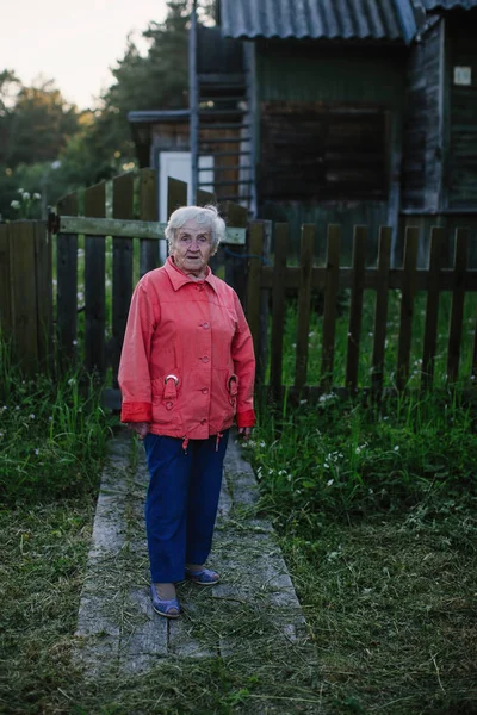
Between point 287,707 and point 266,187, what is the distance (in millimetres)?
10916

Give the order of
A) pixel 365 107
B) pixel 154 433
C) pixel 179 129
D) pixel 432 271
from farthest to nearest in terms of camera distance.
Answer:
pixel 179 129 → pixel 365 107 → pixel 432 271 → pixel 154 433

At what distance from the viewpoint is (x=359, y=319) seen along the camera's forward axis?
575 centimetres

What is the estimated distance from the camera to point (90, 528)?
3980mm

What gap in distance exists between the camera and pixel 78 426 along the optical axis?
5.07m

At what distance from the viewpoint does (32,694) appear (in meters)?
2.59

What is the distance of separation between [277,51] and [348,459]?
31.7 ft

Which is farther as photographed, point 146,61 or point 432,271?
point 146,61

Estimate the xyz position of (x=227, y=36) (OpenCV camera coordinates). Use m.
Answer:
(-0.17, -4.69, 11.72)

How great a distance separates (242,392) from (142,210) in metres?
2.50

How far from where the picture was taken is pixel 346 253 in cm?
1262

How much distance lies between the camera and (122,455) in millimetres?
4973

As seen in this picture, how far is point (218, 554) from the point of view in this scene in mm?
3729

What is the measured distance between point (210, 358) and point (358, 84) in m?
10.8

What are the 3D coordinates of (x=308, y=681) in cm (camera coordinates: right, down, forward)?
(24, 110, 272)

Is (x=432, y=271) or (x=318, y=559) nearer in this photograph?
(x=318, y=559)

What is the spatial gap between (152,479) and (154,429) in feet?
0.70

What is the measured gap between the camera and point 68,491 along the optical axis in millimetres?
4445

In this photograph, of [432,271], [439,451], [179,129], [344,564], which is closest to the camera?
[344,564]

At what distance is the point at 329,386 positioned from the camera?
5.61m

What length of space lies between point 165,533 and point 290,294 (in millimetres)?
5291

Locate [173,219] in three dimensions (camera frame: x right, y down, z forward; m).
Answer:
(-0.26, -0.54, 3.15)

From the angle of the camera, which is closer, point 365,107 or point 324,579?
point 324,579
